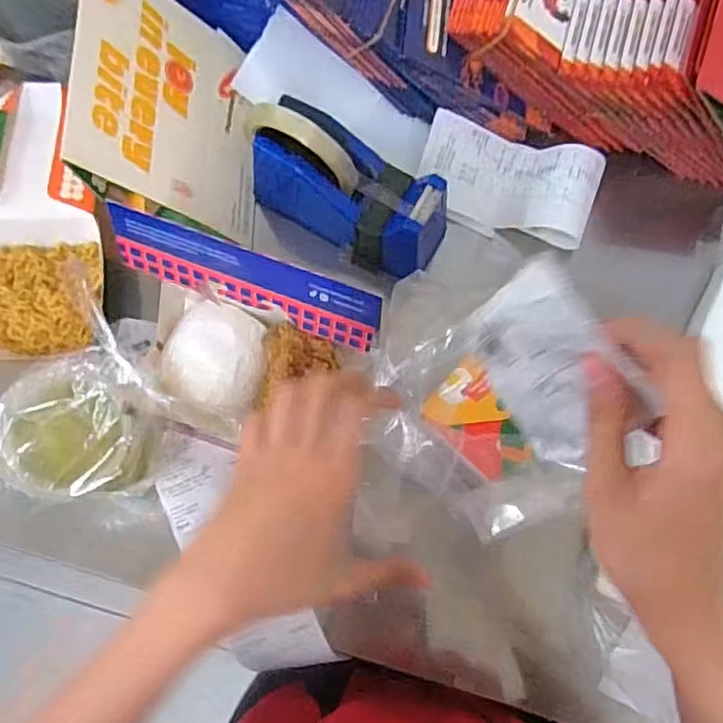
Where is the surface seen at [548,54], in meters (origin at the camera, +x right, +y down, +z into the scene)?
(0.148, -0.233, 0.523)

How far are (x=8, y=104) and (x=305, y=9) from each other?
26.2cm

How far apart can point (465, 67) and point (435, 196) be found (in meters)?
0.124

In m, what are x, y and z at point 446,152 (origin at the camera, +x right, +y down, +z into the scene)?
(0.076, -0.176, 0.575)

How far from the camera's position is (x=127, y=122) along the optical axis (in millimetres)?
494

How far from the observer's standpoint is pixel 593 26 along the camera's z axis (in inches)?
20.98

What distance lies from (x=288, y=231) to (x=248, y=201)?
4.2cm

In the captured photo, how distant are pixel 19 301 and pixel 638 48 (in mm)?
526

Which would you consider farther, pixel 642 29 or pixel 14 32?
pixel 14 32

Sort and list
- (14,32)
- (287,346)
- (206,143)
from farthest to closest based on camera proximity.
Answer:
(14,32) → (206,143) → (287,346)

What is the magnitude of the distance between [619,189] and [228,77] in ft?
1.163

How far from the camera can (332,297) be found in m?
0.395

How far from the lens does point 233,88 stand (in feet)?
1.882

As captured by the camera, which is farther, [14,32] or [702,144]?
[14,32]

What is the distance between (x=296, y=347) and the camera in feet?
1.617

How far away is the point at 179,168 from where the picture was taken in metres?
0.521

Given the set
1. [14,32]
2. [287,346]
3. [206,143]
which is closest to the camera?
[287,346]

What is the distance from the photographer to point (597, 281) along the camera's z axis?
574 millimetres

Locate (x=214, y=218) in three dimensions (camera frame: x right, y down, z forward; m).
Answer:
(-0.118, -0.111, 0.537)

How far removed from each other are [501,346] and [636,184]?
0.372m

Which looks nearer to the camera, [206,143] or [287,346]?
[287,346]

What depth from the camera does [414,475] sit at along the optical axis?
0.471 m

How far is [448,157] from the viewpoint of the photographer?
57.4cm
